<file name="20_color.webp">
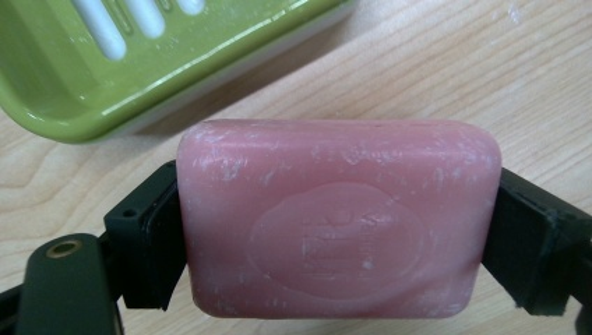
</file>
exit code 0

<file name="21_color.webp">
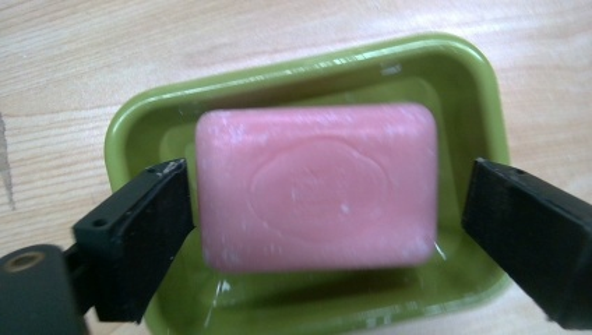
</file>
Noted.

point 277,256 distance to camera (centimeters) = 8
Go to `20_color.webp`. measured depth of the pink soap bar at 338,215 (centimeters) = 6
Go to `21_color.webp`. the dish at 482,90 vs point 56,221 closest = dish at 482,90
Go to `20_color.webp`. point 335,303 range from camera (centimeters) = 7
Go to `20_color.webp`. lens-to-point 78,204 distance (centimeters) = 14
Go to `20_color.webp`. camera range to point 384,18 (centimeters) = 12
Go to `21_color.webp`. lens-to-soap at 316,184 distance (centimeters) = 8
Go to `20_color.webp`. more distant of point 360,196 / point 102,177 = point 102,177
